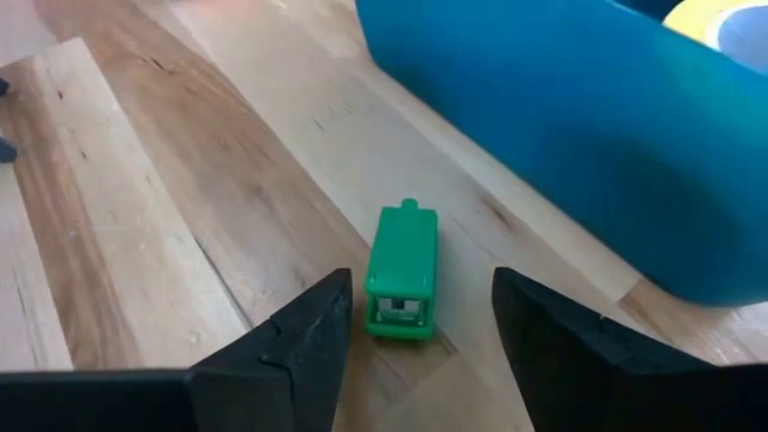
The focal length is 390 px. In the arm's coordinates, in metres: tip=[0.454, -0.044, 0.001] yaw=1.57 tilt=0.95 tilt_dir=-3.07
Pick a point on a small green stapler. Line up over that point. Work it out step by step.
Small green stapler: at (402, 273)
Where the gripper would land: (429, 283)
Gap right in the picture ≈ -0.007 m
Gap up in the picture ≈ -0.001 m
Picture right, in the arm's axes = (cos(yaw), sin(yaw)) = (cos(1.57), sin(1.57)) = (0.001, 1.000)
Picture up, in the arm's axes = (-sin(yaw), cos(yaw)) = (-1.000, 0.001)
Move = gap right × picture right + gap up × picture up = -0.007 × (0.001, 1.000) + (-0.001) × (-1.000, 0.001) = (0.001, -0.007) m
Target = tip + move = (0.454, -0.044) + (0.001, -0.007) = (0.455, -0.051) m
Distance to move = √(0.001² + (-0.007)²) = 0.007 m
Lined up before the move (within 0.02 m)? 0.007 < 0.02, so yes
